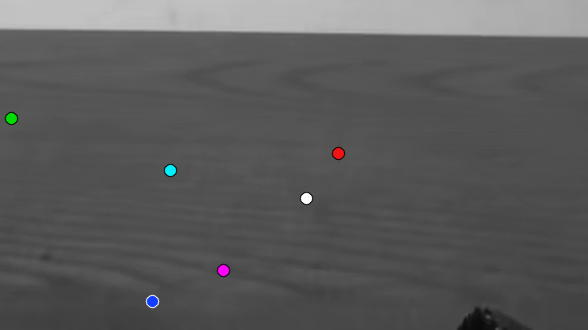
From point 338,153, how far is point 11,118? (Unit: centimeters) 25.1
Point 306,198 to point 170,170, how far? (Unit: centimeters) 9.4
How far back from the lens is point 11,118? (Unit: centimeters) 43.9
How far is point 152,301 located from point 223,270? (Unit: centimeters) 4.5
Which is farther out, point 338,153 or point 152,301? point 338,153
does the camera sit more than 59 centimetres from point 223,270 no
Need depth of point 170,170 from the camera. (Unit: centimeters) 40.4
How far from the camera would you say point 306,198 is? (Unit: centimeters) 39.4
